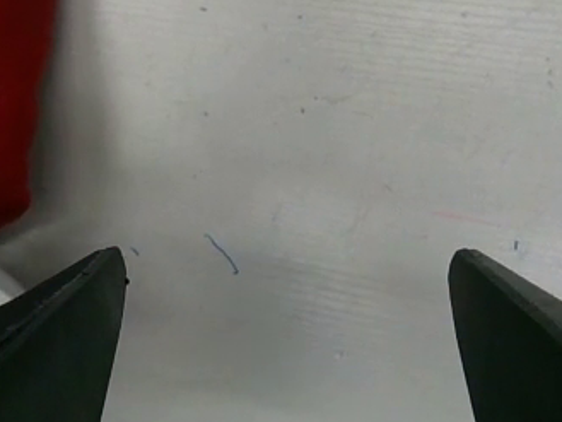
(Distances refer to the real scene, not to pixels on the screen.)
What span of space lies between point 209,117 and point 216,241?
0.195ft

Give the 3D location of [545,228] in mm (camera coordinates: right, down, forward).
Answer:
(117, 7, 296)

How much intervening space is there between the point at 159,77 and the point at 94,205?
0.234 feet

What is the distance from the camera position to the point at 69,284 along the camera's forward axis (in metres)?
0.119

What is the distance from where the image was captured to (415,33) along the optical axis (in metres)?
0.293

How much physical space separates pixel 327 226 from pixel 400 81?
7.4 centimetres

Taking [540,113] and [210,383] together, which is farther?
[210,383]

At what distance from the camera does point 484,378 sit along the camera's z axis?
0.410 feet

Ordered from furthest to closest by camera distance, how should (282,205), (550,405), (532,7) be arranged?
(282,205), (532,7), (550,405)

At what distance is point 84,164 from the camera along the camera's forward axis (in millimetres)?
331

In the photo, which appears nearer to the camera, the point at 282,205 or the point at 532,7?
the point at 532,7

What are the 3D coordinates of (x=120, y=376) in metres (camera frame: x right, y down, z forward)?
(-0.081, 0.083, 0.344)

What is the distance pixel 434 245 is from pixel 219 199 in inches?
4.03

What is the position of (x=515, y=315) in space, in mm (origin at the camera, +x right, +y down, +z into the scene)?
(37, 17, 107)

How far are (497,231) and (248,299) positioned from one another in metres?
0.120

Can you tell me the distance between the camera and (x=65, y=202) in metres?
0.336

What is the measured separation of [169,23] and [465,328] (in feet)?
0.741

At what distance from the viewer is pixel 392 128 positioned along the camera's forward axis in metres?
0.301

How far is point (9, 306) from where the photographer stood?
0.108 m

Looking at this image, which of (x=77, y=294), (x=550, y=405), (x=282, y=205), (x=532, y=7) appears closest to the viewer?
(x=550, y=405)

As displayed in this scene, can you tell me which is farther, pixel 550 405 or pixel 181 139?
pixel 181 139

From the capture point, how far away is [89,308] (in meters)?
0.124

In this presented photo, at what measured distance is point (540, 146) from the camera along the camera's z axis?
0.954 feet
